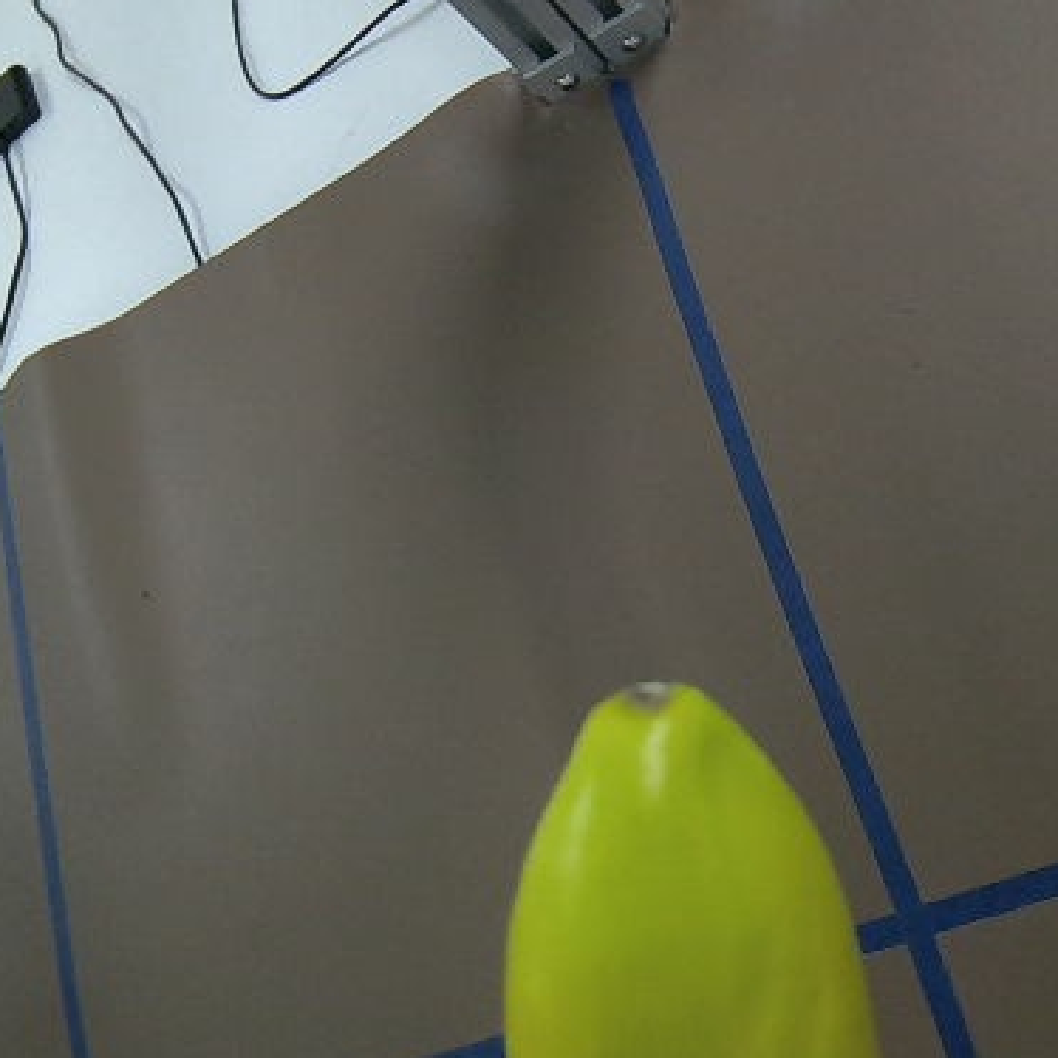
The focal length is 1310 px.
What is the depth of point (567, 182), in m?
0.570
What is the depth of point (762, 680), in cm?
48.6
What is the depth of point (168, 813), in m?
0.606
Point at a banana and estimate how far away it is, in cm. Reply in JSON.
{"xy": [691, 1036], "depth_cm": 12.0}
